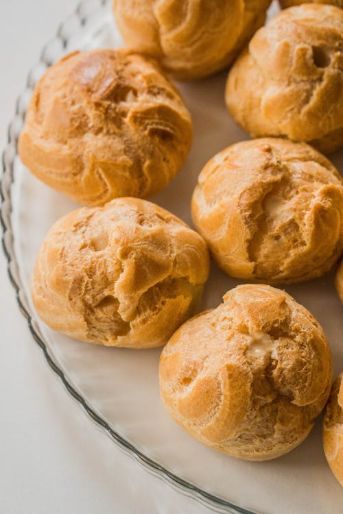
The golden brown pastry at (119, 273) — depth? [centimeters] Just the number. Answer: 33.3
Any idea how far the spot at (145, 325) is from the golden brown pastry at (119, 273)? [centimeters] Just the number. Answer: 2.1
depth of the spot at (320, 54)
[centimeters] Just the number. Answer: 36.2
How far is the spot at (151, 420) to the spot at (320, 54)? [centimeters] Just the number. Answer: 15.4
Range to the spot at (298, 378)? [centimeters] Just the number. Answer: 31.7
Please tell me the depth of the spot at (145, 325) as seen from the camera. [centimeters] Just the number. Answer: 33.8
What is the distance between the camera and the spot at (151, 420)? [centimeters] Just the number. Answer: 34.9
